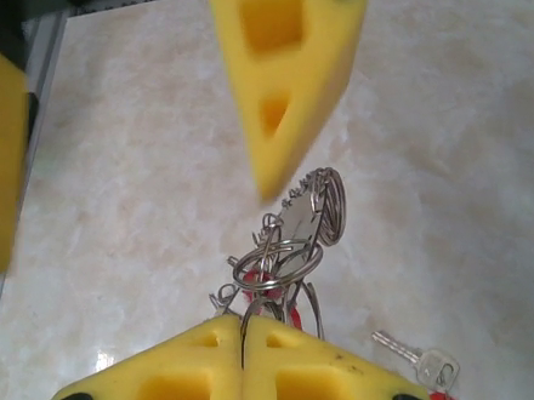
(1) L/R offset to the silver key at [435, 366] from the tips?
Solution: right: 11.9 cm
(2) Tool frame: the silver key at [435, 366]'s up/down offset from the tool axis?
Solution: down: 16.9 cm
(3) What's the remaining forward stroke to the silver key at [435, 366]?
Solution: 14.0 cm
